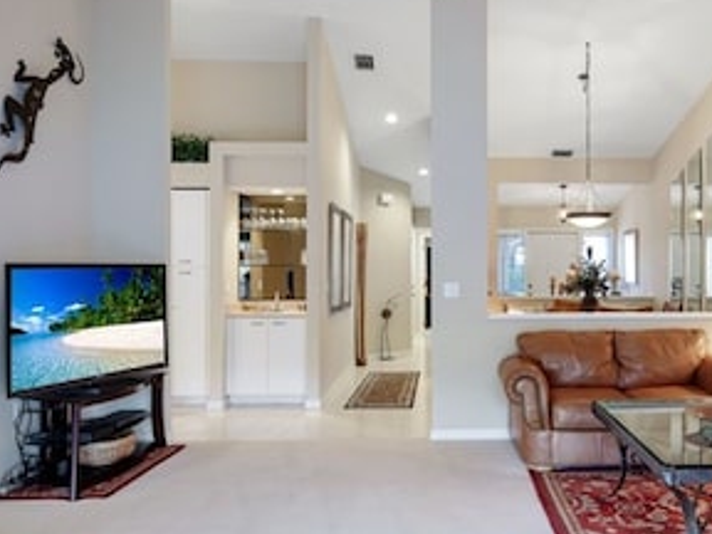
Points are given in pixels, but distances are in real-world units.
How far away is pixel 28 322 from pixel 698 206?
284 inches

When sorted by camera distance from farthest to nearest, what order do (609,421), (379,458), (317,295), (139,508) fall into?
(317,295)
(379,458)
(139,508)
(609,421)

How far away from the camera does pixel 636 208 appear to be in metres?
10.3

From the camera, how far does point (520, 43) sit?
6590 mm

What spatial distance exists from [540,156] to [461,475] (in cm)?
707

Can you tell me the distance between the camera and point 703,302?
744 centimetres

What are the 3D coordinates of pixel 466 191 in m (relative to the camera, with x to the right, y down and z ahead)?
(0.84, -0.55, 4.63)

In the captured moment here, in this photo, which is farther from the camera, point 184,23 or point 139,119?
point 184,23

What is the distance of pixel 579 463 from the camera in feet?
12.2

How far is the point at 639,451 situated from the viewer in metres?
2.40

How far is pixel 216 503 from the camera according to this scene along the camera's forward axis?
3.62 m

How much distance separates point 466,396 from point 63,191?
3.07m

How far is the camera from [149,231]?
500 centimetres

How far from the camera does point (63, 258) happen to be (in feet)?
15.3

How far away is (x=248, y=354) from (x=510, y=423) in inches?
112

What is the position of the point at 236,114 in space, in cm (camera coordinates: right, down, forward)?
(-115, -156, 694)

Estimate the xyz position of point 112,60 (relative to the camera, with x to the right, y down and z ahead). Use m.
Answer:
(-1.68, -1.48, 5.02)

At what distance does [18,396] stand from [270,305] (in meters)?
3.01

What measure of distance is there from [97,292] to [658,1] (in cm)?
529

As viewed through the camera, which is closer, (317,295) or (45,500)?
(45,500)

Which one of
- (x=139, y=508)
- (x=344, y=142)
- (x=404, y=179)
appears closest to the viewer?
(x=139, y=508)

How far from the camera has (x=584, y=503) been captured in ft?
10.6
